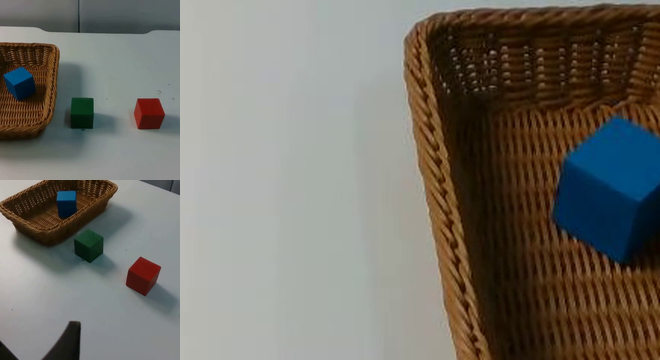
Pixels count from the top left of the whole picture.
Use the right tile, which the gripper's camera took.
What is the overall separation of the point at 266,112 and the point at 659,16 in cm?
25.6

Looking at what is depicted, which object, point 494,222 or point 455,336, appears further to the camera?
point 494,222

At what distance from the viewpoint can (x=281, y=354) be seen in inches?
18.57

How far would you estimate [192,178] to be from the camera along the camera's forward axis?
1.847 ft

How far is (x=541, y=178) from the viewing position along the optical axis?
55.9cm

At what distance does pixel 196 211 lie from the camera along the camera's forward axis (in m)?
0.543

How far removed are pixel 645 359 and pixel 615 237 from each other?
0.228ft

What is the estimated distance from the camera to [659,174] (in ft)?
1.592

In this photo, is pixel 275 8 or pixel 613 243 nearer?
pixel 613 243

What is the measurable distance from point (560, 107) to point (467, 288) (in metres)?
0.219

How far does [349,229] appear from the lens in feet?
1.759

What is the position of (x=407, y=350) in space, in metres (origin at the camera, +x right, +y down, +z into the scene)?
(-0.007, 0.089, 0.476)

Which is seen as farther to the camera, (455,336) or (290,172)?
(290,172)

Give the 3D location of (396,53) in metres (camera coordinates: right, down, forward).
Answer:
(-0.016, -0.088, 0.659)

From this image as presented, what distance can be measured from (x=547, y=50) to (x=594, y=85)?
41mm

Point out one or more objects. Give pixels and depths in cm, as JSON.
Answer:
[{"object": "basket", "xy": [437, 180], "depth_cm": 47.8}, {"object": "blue cube", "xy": [621, 189], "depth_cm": 47.7}]

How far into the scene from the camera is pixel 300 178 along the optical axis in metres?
0.566

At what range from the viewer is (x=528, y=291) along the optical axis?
0.494m
